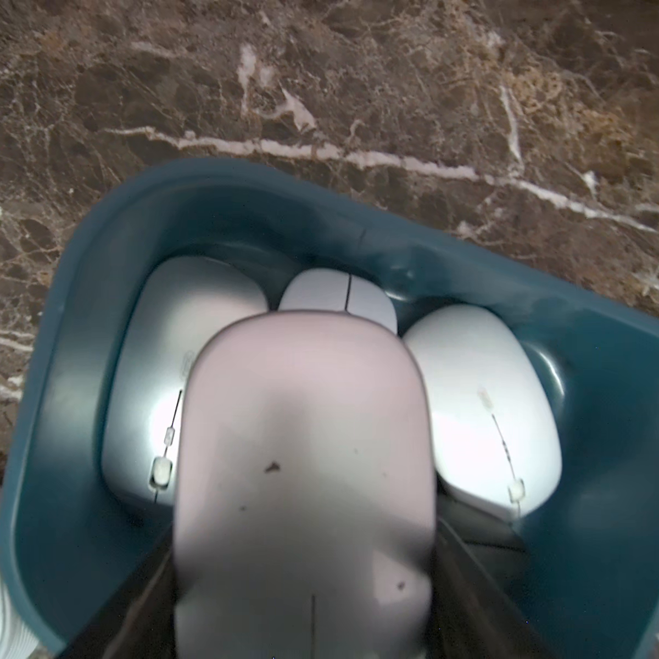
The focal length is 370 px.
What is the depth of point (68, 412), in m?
0.127
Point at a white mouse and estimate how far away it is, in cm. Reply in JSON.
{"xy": [497, 447], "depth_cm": 16.3}
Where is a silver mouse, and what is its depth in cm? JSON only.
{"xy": [196, 294], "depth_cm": 15.1}
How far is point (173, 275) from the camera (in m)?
0.151
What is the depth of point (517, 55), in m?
0.176
